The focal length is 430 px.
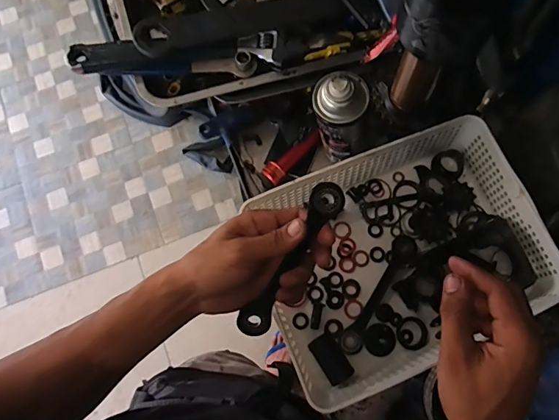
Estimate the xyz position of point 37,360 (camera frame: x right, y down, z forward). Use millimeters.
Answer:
(-207, 130, 395)

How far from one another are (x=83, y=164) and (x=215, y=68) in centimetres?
125.1

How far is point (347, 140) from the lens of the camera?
494 mm

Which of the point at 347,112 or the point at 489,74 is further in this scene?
the point at 489,74

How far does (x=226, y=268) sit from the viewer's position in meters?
0.368

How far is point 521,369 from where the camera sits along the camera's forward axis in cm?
28.6

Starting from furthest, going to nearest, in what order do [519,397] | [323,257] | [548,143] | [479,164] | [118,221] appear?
1. [118,221]
2. [479,164]
3. [548,143]
4. [323,257]
5. [519,397]

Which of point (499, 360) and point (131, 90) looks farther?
point (131, 90)

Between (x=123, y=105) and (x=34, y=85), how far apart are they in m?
0.363

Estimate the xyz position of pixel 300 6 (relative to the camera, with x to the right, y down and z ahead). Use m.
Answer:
(0.029, -0.273, 0.571)

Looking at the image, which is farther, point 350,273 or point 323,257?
point 350,273

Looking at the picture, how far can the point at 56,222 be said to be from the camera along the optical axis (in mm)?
1615

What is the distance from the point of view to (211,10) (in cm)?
57.4

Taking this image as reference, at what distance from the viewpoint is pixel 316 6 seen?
570 millimetres

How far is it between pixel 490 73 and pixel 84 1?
1786 mm

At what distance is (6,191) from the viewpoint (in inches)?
65.24

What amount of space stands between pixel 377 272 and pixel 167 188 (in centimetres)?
117.5

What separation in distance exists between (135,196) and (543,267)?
1381 mm

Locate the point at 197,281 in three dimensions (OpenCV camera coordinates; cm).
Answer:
(-6.9, 6.1, 37.8)

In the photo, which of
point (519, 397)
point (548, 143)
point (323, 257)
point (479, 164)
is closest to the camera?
point (519, 397)

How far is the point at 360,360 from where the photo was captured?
517 mm

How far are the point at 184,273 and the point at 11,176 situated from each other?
156.7 centimetres

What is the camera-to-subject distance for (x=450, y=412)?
0.306 metres
